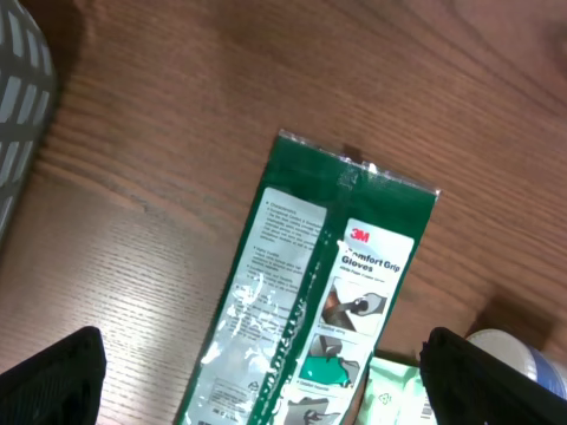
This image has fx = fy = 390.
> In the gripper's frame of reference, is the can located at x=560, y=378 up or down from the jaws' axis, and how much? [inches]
Move the gripper 6.5 inches down.
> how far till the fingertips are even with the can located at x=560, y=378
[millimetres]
Roughly 132 millimetres ahead of the tips.
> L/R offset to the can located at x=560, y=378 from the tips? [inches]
Approximately 8.8 inches right.
